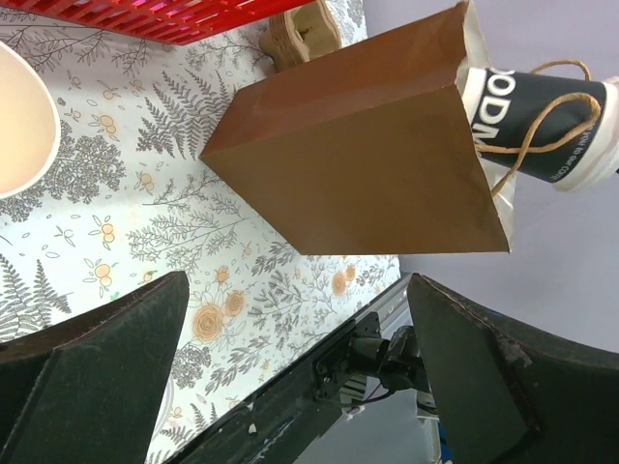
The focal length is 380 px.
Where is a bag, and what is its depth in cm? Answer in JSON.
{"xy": [349, 147], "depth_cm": 32.3}
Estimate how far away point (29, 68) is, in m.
0.196
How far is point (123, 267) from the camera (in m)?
0.341
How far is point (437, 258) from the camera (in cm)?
80.3
